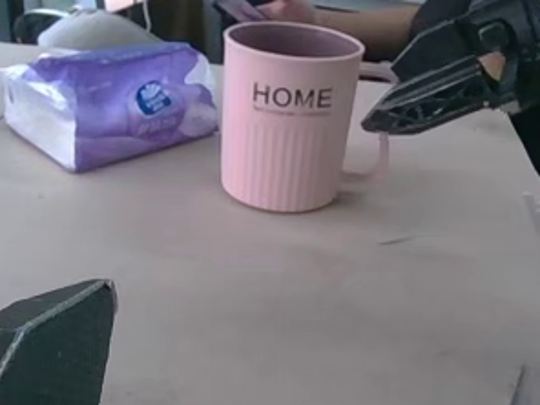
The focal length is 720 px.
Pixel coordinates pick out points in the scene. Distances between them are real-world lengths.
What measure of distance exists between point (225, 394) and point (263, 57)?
0.568ft

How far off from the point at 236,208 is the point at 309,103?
8.0cm

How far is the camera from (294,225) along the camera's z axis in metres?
0.40

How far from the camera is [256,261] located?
367mm

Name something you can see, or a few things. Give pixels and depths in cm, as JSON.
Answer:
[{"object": "mug", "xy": [287, 114], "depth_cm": 37.8}]

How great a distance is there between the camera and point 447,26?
379mm

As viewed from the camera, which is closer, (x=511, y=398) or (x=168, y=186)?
(x=511, y=398)

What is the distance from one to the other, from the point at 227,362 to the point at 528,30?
0.706 feet

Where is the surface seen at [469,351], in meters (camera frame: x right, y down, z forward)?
(0.088, 0.065, 0.308)

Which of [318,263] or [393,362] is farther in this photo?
[318,263]

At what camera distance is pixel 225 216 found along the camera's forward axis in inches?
16.17

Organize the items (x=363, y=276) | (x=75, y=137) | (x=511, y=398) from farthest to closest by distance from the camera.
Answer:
(x=75, y=137) → (x=363, y=276) → (x=511, y=398)

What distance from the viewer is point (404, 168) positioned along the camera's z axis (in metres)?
0.48

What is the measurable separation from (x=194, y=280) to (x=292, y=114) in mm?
101

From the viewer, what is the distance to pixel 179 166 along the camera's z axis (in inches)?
18.27

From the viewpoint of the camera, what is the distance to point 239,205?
1.387ft

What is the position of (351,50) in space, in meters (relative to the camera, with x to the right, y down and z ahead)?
(0.046, -0.085, 0.411)

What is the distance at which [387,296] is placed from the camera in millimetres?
345
